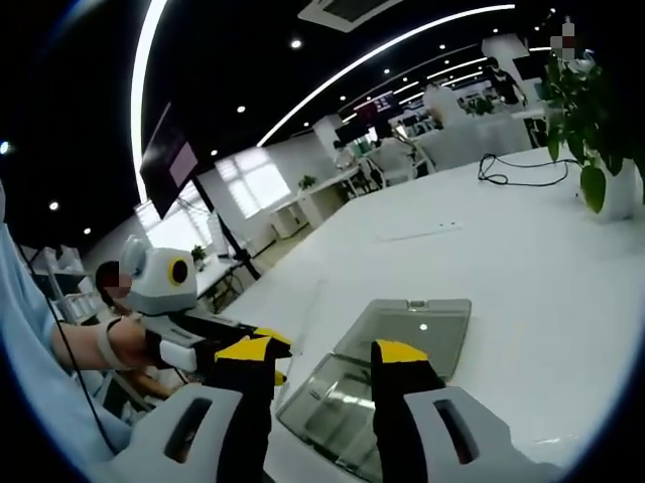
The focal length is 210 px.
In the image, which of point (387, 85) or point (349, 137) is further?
point (387, 85)

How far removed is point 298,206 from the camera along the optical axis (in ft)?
16.911

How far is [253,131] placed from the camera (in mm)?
4449

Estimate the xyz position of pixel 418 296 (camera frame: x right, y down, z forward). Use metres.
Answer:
(0.159, 0.084, 0.324)

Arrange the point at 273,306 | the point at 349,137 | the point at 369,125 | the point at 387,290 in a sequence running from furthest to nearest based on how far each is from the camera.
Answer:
the point at 349,137, the point at 369,125, the point at 273,306, the point at 387,290

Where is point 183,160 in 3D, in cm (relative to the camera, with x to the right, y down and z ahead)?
(-56.0, -34.4, 67.3)

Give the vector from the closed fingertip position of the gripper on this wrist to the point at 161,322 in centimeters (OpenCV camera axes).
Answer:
(-14.4, 0.5, 1.2)

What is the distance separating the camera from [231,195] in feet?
15.575

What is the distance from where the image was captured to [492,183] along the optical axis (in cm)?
49.7

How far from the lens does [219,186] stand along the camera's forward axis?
180.67 inches

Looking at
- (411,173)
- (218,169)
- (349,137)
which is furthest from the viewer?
(218,169)

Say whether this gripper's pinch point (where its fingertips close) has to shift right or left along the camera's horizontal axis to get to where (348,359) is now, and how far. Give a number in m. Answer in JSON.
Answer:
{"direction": "right", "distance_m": 0.027}

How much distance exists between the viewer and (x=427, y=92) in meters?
1.577

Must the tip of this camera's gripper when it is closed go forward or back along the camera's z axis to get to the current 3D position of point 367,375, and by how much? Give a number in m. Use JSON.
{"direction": "forward", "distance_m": 0.103}

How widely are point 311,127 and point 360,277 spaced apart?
6.291 m

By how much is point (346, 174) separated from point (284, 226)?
2.055 meters

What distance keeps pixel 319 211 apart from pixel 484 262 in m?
3.854

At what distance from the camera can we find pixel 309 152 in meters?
5.999

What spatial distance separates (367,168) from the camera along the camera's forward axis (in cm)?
383.5

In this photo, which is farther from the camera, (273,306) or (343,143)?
(343,143)

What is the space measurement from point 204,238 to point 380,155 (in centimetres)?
404.9

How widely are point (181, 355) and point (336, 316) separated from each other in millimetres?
317

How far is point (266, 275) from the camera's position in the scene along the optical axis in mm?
852

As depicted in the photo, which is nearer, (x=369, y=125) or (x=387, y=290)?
(x=387, y=290)

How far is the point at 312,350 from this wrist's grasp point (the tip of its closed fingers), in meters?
0.247

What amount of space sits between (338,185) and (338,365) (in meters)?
4.403

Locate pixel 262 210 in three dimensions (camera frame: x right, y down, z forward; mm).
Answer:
(-1531, -889, 5176)
